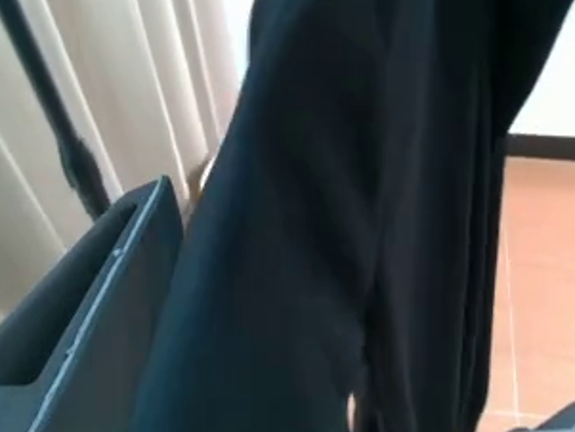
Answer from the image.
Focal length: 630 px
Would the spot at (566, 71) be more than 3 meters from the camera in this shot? no
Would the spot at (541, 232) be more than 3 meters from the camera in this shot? no
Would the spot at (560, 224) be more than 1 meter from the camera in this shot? yes
